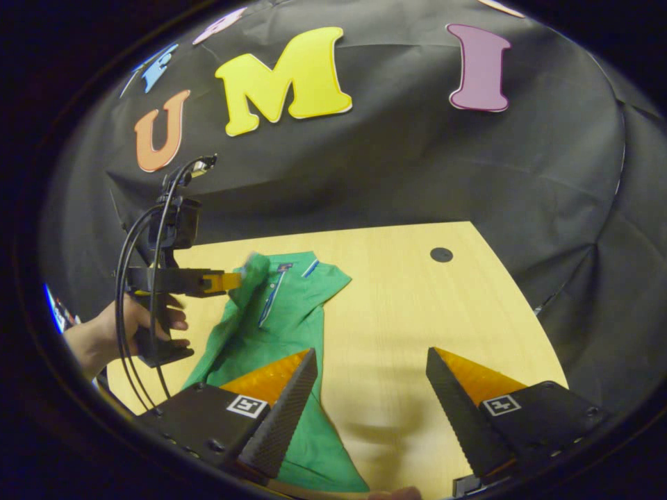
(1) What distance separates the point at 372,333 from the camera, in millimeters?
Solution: 343 mm
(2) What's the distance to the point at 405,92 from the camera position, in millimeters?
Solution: 340 mm
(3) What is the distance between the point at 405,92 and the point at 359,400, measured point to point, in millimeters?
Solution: 640 mm
